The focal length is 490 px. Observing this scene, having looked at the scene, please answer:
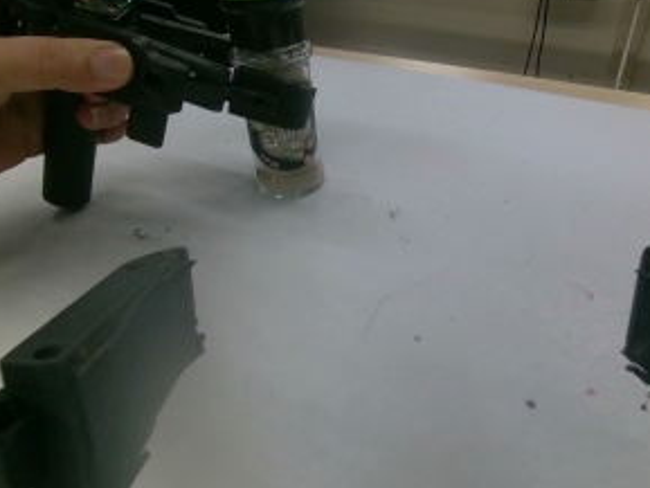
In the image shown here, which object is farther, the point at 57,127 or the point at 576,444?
the point at 57,127

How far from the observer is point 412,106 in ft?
1.25

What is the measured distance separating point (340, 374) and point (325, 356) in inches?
0.42

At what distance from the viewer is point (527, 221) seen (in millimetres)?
243

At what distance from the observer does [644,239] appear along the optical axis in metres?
0.22

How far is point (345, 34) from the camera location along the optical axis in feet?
5.24

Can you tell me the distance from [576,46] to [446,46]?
14.64 inches

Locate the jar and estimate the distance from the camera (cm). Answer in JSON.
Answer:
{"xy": [280, 124], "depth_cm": 24.0}

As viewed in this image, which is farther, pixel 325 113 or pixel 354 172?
pixel 325 113

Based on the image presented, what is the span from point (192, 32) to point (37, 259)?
13.7 cm

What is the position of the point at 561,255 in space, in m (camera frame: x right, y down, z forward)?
(0.110, 0.005, 0.219)

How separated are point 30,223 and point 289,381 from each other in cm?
18.7

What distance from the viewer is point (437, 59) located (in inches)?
58.66

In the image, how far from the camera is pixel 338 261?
0.750 feet

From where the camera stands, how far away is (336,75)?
45.2cm

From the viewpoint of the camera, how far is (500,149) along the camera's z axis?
0.31 metres

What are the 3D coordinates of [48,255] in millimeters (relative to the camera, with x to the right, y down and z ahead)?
(-135, 5, 252)

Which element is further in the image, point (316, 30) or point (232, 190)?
point (316, 30)
